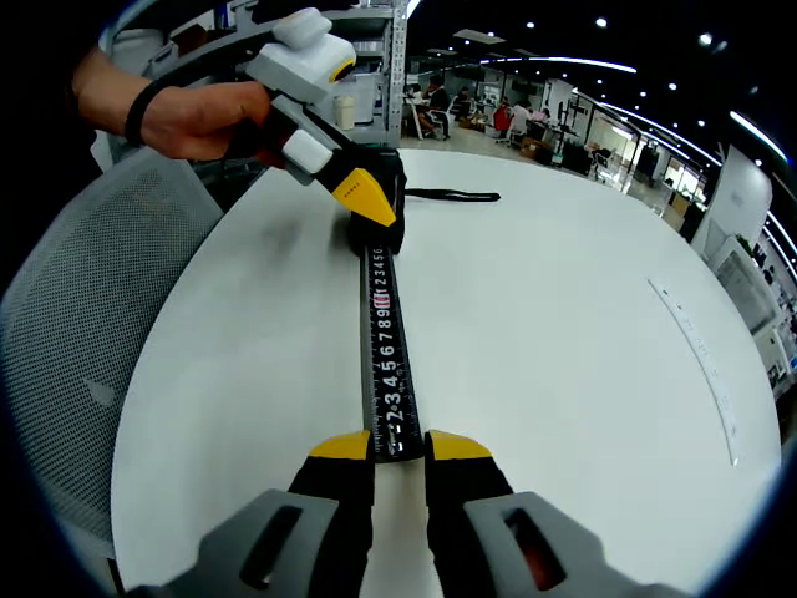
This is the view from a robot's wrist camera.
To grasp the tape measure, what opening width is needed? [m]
0.025
